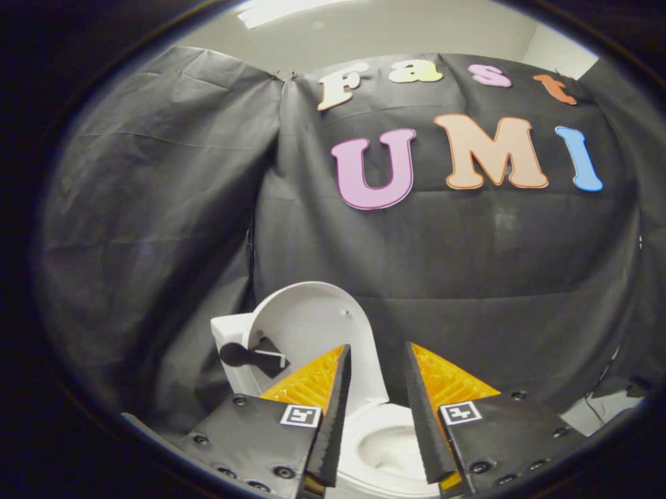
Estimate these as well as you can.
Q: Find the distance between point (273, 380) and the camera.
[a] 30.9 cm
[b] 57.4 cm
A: [a] 30.9 cm
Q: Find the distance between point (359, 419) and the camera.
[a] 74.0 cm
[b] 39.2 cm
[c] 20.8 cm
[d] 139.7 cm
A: [b] 39.2 cm
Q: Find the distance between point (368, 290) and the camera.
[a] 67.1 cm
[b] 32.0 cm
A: [a] 67.1 cm
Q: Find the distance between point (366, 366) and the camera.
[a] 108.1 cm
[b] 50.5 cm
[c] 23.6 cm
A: [b] 50.5 cm
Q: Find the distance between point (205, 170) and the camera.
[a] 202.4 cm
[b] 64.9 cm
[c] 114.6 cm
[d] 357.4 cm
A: [b] 64.9 cm
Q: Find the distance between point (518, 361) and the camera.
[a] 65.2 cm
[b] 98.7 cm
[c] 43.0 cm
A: [c] 43.0 cm
